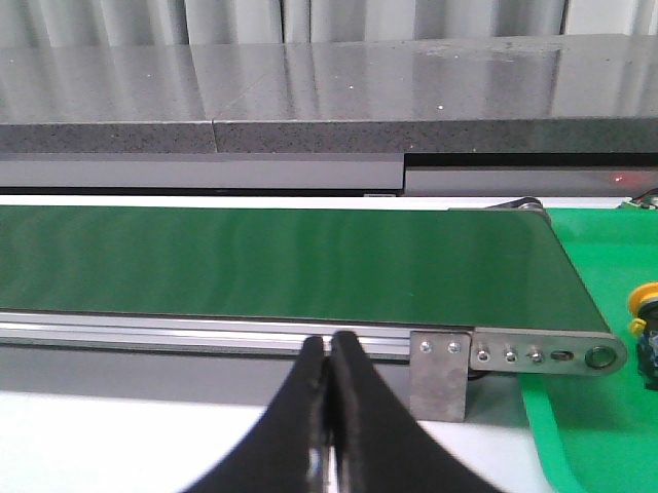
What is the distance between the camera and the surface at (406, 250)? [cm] about 36.6 centimetres
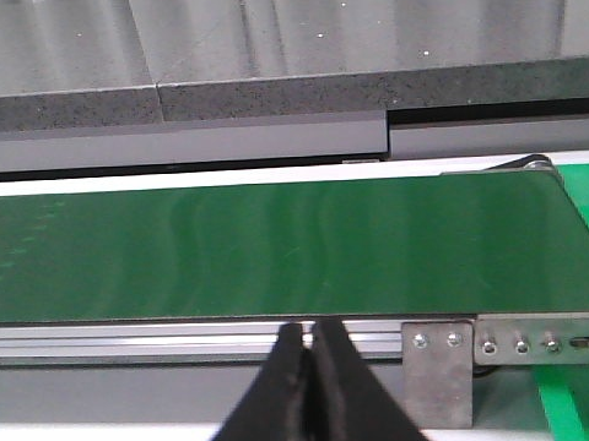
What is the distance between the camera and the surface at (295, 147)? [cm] about 61.5 centimetres
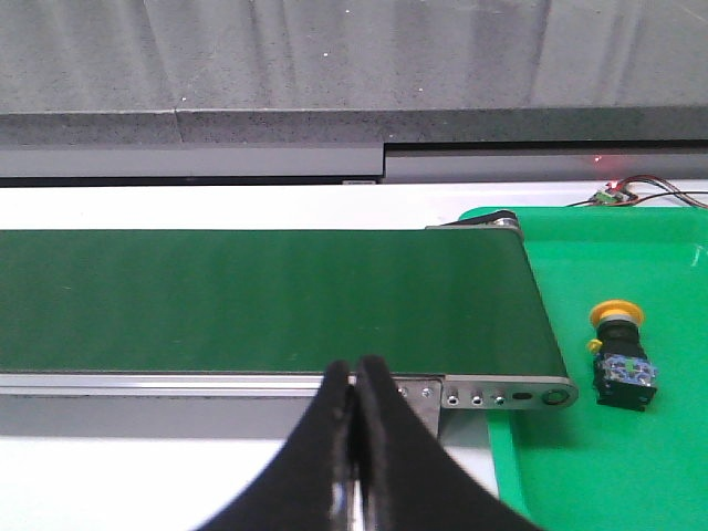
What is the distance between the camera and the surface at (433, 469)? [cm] about 7.3 centimetres
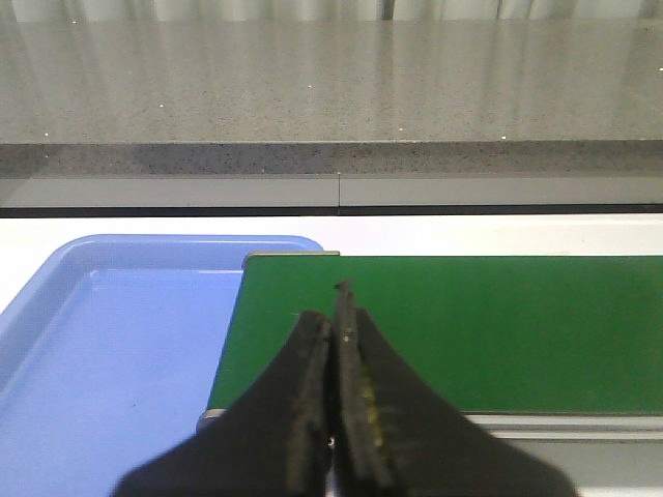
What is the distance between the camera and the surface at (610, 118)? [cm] about 58.1 centimetres
